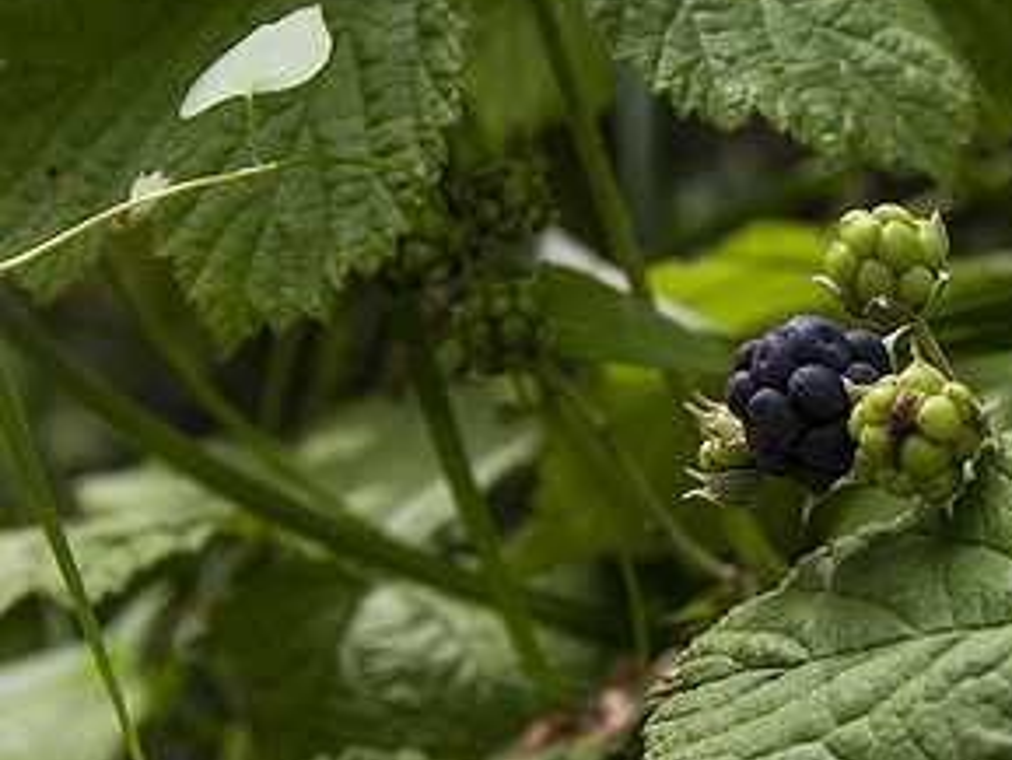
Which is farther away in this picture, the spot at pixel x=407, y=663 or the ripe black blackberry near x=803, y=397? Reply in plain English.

Seen from the camera, of the spot at pixel x=407, y=663 and the ripe black blackberry near x=803, y=397 the further one is the spot at pixel x=407, y=663.

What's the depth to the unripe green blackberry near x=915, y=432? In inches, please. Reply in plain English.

Along the camera's viewing axis, the unripe green blackberry near x=915, y=432 is 13 in out.

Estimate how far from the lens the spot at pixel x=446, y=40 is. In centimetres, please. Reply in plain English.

From the viewpoint of this photo, the spot at pixel x=446, y=40 is 41 cm away.

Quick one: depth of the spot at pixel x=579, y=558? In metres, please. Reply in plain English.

The spot at pixel x=579, y=558 appears at a camera distance of 0.50 m.

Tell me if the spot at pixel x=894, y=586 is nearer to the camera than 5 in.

Nope

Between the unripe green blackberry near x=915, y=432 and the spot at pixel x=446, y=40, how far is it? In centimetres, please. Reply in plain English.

A straight line from the spot at pixel x=446, y=40 to the unripe green blackberry near x=915, y=432 would be 10 cm long.

